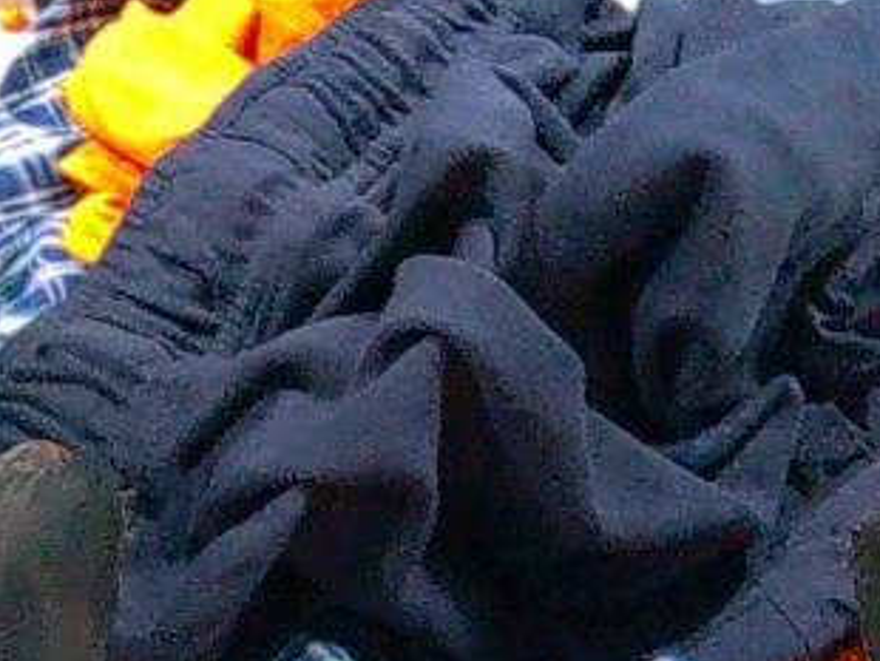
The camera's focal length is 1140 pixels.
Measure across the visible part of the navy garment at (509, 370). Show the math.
Actual size ≈ 20.3 cm
Opposite edges: (217, 117), (826, 645)
Apparent size = √((826 - 217)² + (645 - 117)²) = 806 px
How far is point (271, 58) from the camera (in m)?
0.32
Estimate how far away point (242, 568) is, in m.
0.23
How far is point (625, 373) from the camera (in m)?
0.28
